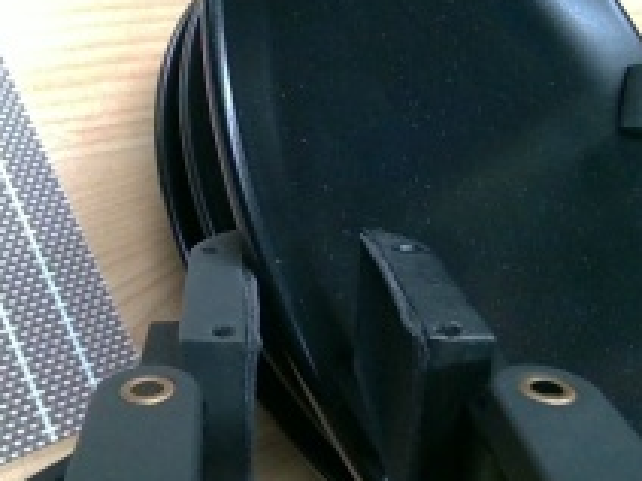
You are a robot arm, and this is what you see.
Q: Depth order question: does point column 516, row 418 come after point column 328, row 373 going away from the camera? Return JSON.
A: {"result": false}
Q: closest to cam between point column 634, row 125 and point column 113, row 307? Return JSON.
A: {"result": "point column 113, row 307"}
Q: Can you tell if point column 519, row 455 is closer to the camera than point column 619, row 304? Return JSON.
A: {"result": true}
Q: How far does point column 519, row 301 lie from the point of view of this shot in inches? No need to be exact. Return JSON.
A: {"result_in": 7}
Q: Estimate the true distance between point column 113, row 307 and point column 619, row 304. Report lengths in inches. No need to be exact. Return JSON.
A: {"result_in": 6}
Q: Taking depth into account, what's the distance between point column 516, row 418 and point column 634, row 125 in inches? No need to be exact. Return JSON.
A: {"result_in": 8}
